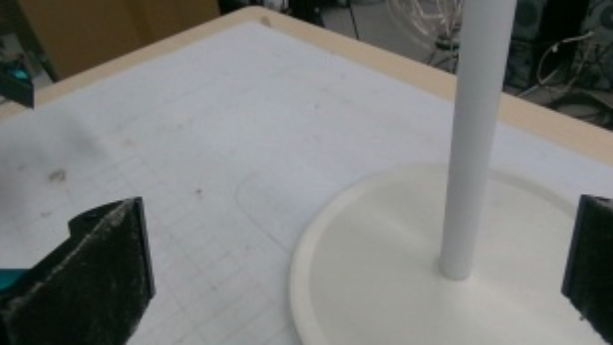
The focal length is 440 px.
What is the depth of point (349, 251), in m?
0.291
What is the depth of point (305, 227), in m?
0.325
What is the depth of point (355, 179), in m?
0.358
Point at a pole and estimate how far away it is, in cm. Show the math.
Position in the image: (475, 107)
Opposite edges: (454, 112), (496, 119)
Apparent span = √((496 - 454)² + (119 - 112)²) = 43 px
Physical span ≈ 1.8 cm
Distance from the camera = focal length · physical span / apparent span = 440 · 1.8 / 43 = 18.4 cm
